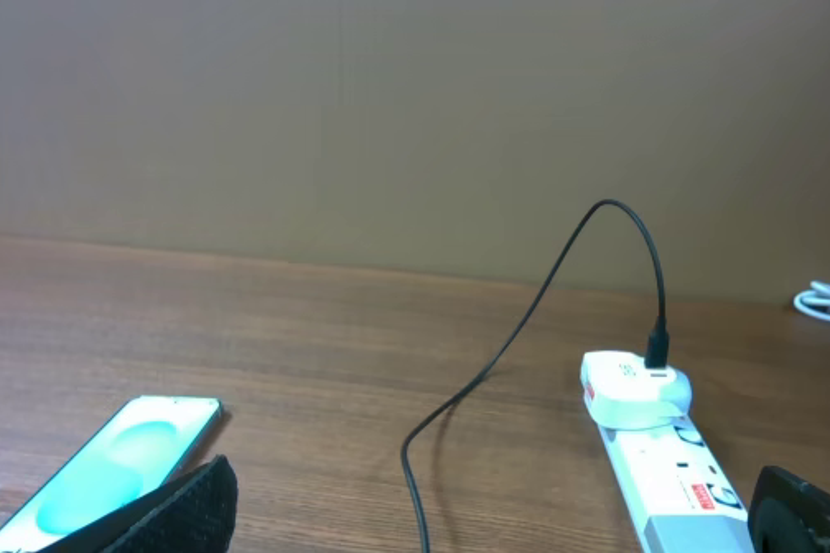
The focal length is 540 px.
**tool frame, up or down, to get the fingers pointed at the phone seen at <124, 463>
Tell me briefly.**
Move the gripper down.

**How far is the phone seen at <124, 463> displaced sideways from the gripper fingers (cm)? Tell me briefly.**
23.5 centimetres left, roughly.

